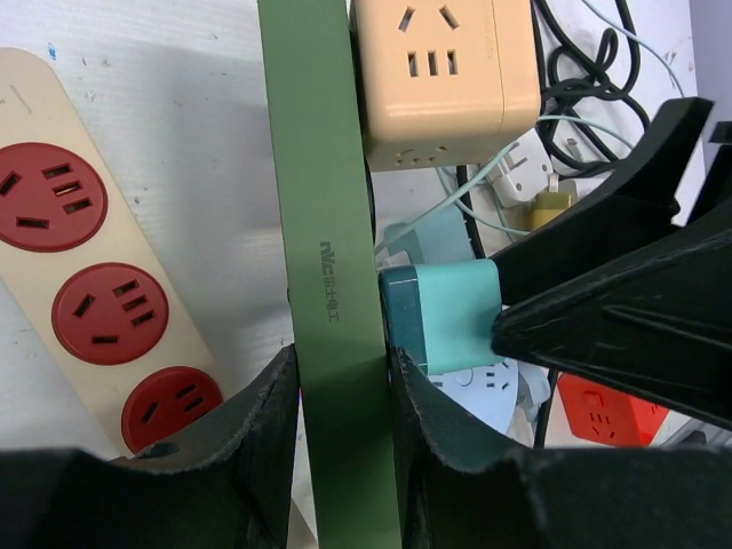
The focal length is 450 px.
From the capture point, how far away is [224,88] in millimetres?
215

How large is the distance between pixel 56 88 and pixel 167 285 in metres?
0.077

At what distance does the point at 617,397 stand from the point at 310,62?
0.342 metres

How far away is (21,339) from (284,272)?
4.37 inches

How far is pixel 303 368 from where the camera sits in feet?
0.442

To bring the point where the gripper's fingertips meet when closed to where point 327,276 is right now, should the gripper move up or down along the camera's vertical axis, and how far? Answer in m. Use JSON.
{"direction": "up", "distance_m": 0.025}

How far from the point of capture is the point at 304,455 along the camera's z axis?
233 millimetres

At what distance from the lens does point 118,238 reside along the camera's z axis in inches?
6.35

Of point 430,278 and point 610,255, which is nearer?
point 430,278

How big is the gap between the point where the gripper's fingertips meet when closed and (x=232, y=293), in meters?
0.090

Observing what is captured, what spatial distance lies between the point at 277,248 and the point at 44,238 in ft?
0.335

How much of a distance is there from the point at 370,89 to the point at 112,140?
126 mm

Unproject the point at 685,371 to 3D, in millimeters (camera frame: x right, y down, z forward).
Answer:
(97, 29, 136)

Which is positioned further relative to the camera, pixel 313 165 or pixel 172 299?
pixel 172 299

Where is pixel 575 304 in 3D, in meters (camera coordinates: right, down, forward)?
(0.062, 0.008, 0.137)

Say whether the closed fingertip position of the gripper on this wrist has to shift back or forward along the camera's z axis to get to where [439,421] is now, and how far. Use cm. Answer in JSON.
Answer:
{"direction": "back", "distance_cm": 6.3}

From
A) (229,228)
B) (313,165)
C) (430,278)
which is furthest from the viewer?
(229,228)

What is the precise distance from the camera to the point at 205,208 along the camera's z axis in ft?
0.682

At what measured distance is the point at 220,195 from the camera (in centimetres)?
21.2

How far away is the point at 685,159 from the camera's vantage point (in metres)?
0.182

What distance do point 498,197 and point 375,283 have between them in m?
0.227

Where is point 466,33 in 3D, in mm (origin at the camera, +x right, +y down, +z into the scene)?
(26, -68, 122)

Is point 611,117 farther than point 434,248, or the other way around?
point 611,117

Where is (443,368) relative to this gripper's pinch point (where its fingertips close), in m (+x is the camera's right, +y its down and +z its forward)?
(0.033, 0.008, 0.012)

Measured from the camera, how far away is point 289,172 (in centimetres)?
12.8

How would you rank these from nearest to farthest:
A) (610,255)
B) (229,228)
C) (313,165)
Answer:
(313,165), (610,255), (229,228)

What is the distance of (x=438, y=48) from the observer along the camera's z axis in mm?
122
